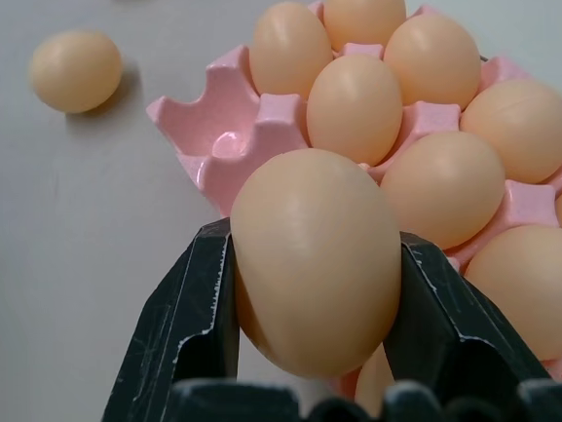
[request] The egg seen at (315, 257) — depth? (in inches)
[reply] 2.8 in
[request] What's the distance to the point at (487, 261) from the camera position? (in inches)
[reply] 4.8 in
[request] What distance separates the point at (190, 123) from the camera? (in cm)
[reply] 19.1 cm
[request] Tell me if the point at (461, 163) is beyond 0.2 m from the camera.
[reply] No
